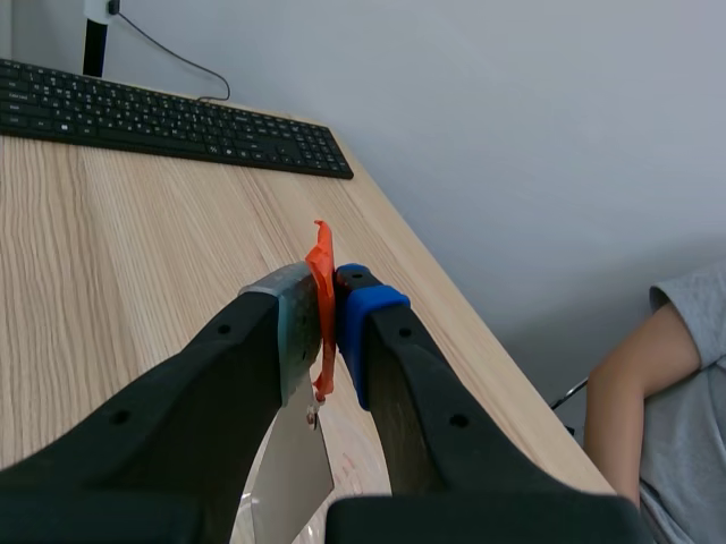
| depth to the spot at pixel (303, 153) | 0.617 meters. |
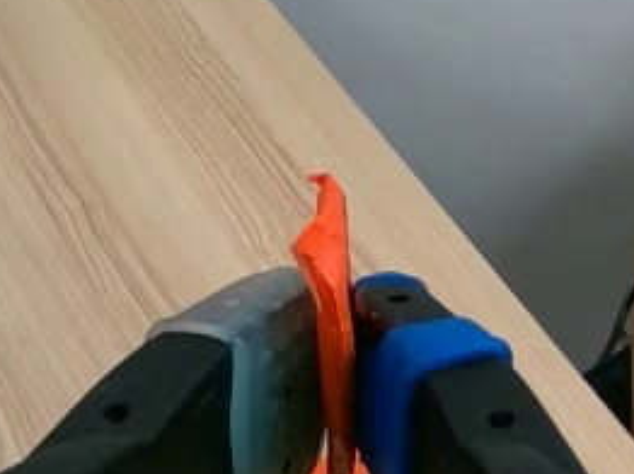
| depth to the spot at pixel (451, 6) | 0.924 meters. |
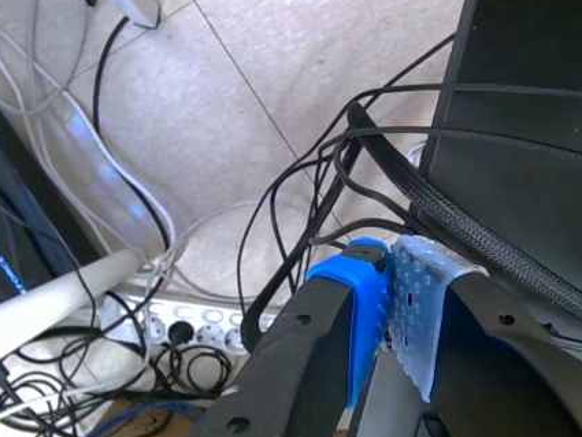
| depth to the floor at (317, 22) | 0.808 meters. |
